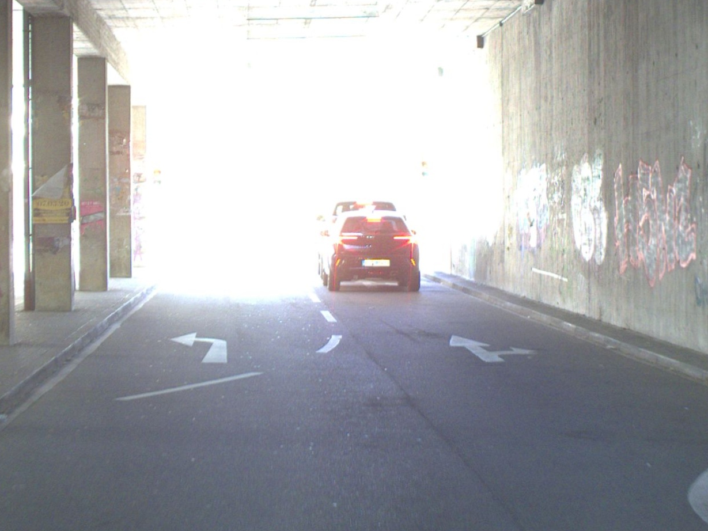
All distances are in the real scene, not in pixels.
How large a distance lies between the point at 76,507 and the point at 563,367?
10163mm

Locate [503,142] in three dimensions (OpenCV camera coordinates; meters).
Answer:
(2.92, -2.40, 38.84)

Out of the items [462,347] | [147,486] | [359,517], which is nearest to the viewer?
[359,517]

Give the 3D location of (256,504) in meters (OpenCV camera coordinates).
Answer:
(-0.50, 1.23, 10.20)

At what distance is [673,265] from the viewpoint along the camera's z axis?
22691 mm

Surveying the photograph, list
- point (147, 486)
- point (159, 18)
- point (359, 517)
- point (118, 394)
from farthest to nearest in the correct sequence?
point (159, 18)
point (118, 394)
point (147, 486)
point (359, 517)

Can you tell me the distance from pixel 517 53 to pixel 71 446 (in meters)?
24.9

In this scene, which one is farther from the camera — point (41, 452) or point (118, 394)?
point (118, 394)

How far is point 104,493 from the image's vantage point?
10.5 meters

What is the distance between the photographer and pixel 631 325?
987 inches

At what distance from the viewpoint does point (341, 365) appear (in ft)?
63.5

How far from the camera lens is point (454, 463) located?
39.2ft

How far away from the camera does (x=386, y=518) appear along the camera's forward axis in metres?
9.74

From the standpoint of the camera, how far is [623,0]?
84.0ft

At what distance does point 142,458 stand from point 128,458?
83 millimetres

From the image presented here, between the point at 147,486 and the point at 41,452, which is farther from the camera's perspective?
the point at 41,452

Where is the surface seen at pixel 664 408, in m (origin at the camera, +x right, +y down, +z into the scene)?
(2.42, 1.11, 15.57)

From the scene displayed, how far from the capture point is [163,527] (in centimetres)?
941

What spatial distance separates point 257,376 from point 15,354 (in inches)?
95.8

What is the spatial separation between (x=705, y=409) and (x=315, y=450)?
13.8 feet

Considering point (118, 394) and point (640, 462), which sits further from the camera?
point (118, 394)

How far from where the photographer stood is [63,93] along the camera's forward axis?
27.2 metres

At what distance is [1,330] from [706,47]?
794 cm
